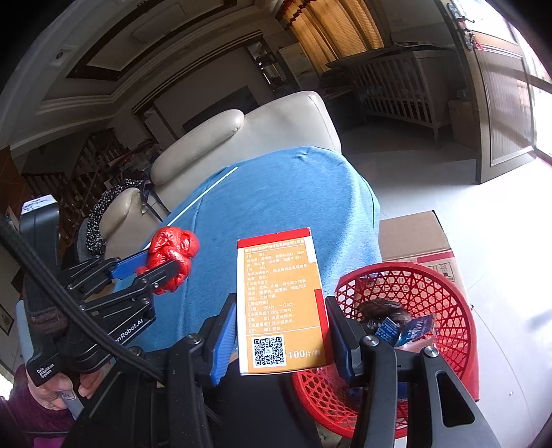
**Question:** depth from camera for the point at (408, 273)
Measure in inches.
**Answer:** 10.4

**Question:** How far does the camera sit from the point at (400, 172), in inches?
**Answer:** 51.6

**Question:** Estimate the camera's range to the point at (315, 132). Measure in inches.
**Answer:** 33.5

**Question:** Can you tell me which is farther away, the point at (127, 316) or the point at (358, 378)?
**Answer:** point at (127, 316)

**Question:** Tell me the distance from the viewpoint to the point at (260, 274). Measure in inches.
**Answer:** 4.6

